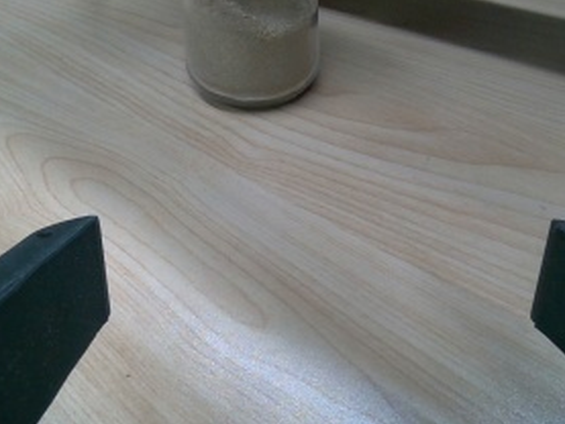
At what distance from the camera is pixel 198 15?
0.170 m

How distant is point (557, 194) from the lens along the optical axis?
153 mm

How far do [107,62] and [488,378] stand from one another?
21.1cm

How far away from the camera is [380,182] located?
157 millimetres

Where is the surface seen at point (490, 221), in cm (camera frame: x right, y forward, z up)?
(6.8, 14.4, -0.3)

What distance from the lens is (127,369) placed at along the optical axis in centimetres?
11.1

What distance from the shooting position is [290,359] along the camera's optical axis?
0.113 metres

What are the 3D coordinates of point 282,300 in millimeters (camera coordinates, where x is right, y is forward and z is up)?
(0, 125, -25)

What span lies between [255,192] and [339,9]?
6.32 inches

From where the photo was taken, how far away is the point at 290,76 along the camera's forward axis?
18.1cm

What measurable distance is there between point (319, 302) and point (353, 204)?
0.132 feet

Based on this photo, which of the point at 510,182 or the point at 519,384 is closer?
the point at 519,384

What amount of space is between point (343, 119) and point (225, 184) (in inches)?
2.36

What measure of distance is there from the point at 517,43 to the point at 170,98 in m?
0.179

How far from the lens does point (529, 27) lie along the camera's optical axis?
24.2 cm

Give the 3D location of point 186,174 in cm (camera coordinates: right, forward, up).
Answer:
(-3.5, 16.1, 1.4)

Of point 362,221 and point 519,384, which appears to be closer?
point 519,384

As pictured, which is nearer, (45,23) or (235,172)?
(235,172)

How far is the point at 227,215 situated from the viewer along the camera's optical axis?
147 mm

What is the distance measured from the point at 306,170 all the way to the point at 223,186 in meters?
0.031

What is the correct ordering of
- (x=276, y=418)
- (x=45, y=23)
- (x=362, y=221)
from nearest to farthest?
1. (x=276, y=418)
2. (x=362, y=221)
3. (x=45, y=23)

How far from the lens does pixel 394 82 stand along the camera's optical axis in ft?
0.666

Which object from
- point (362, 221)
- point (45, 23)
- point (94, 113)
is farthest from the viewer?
point (45, 23)
